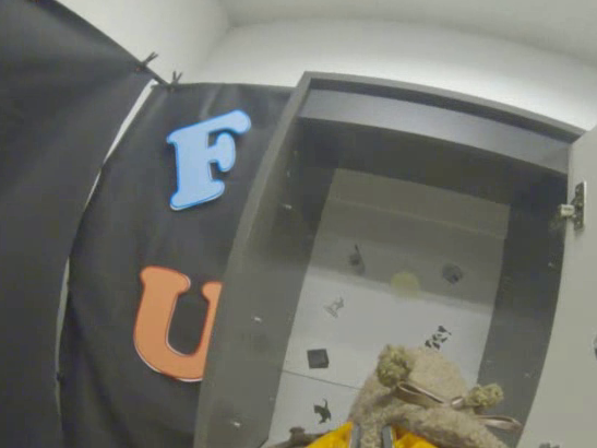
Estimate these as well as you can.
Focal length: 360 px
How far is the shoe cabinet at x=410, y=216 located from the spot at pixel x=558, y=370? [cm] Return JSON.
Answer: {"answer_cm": 43.8}
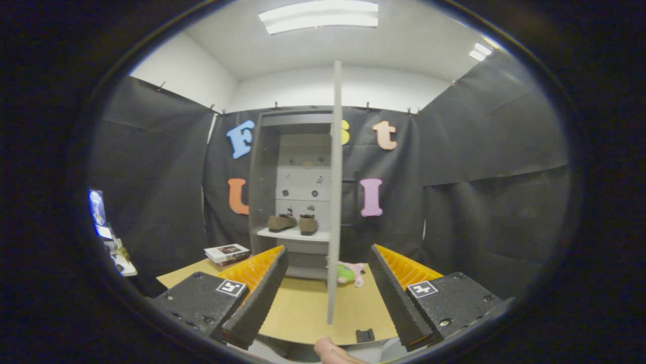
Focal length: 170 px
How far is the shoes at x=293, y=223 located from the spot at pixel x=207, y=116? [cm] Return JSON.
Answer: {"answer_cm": 130.6}
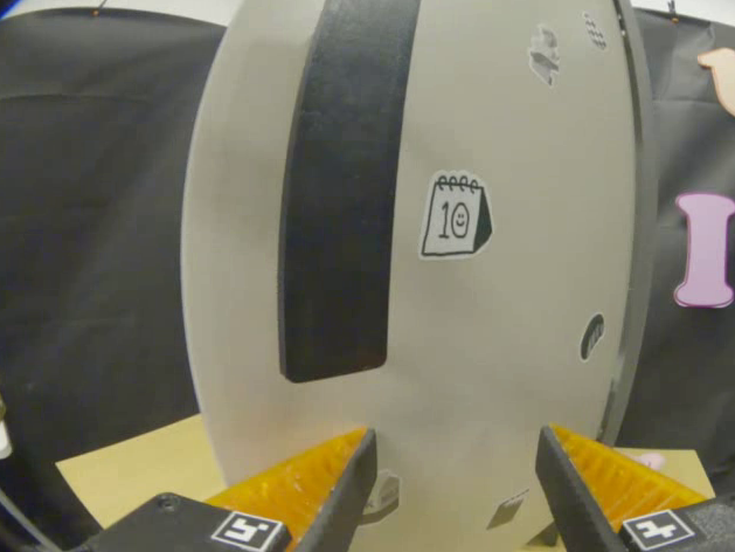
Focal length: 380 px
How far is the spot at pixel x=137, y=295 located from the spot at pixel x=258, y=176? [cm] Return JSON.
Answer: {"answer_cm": 98.6}
